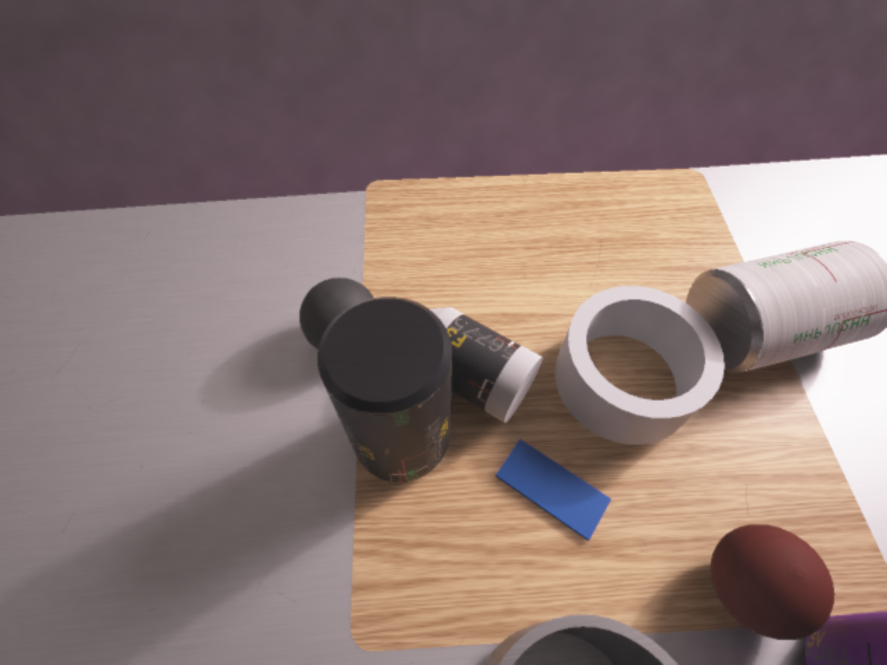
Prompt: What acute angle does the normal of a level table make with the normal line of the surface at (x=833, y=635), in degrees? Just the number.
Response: 90

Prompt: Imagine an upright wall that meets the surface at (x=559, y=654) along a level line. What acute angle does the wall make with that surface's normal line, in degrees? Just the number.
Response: 0

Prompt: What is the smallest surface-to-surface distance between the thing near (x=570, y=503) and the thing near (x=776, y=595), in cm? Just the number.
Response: 6

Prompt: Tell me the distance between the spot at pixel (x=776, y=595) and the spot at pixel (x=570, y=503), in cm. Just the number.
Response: 11

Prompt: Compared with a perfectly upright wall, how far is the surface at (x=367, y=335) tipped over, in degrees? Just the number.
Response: 90

